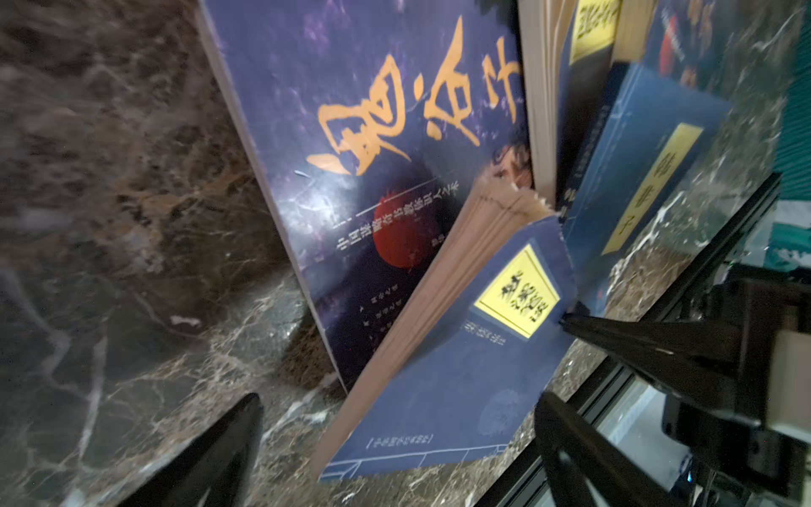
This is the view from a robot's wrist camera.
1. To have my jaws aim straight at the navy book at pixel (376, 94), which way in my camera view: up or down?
up
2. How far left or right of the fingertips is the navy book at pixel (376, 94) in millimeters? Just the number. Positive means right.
-6
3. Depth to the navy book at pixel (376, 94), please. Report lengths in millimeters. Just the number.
103
